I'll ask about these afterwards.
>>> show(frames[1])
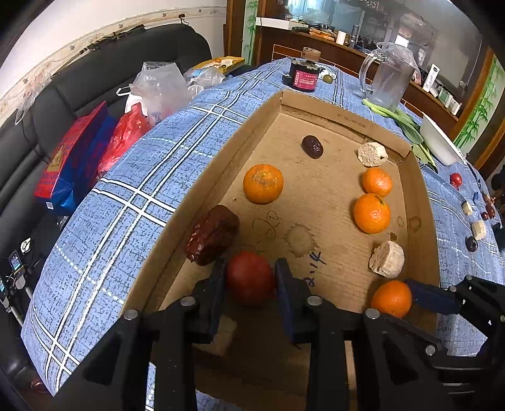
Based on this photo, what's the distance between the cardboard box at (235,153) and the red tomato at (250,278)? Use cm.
10.7 cm
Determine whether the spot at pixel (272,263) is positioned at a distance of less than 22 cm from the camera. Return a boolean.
true
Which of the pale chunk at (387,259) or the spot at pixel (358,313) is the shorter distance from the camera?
the spot at pixel (358,313)
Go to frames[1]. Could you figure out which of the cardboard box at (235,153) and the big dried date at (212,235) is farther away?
the cardboard box
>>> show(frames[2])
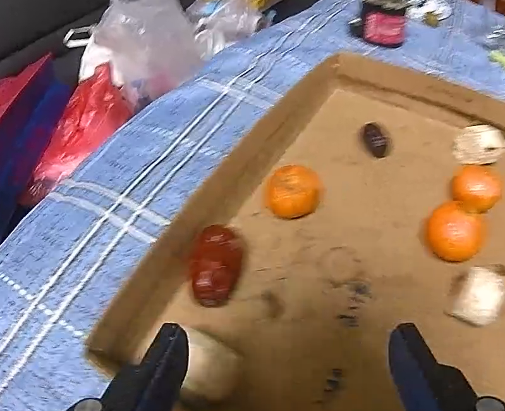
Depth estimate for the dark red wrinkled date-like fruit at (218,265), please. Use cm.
19.0 cm
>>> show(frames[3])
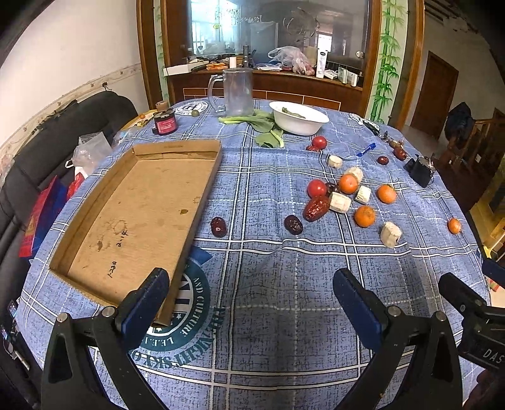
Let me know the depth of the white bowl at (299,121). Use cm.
38.5 cm
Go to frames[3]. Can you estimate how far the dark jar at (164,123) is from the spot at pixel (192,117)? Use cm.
12.7 cm
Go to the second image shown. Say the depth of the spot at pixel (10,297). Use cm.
19.1 cm
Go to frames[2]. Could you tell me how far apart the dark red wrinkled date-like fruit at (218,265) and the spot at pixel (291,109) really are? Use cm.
13.8 cm
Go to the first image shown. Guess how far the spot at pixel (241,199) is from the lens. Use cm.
16.3 cm
